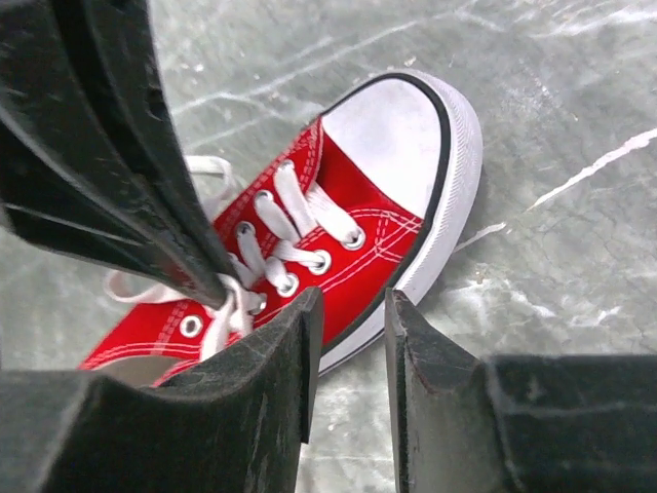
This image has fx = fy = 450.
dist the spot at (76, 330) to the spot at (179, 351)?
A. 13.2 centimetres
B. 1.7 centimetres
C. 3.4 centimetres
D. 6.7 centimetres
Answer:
A
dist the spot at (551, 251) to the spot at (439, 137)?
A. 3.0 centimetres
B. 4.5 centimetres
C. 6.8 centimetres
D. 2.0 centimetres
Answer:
C
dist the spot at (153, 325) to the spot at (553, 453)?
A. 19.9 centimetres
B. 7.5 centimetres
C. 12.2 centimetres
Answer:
A
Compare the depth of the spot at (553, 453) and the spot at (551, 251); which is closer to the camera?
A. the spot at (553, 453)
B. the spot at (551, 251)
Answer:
A
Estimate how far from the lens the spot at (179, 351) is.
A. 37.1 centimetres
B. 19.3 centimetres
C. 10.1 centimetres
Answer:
B
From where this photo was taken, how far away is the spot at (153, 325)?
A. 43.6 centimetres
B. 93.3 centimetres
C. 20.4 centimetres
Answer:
C
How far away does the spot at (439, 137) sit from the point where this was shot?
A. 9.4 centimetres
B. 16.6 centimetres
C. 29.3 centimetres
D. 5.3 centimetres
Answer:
B
